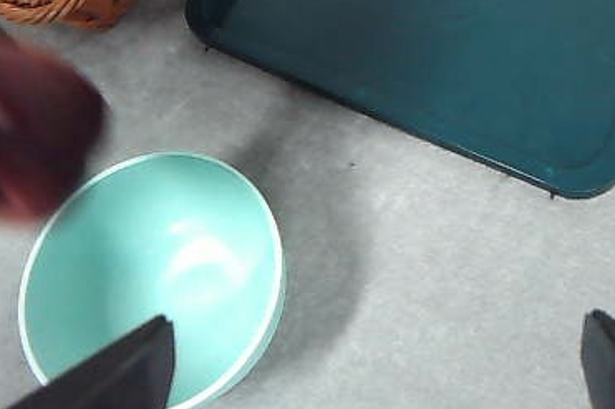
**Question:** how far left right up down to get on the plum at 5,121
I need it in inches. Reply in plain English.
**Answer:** Needs 4.2 inches left and 0.2 inches up to point at the plum at 5,121.

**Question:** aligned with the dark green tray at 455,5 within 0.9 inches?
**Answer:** no

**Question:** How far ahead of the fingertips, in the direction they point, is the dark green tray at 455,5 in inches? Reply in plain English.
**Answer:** That'd be 12.3 inches.

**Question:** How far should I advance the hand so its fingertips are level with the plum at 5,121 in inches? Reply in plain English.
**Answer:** 4.0 inches forward.

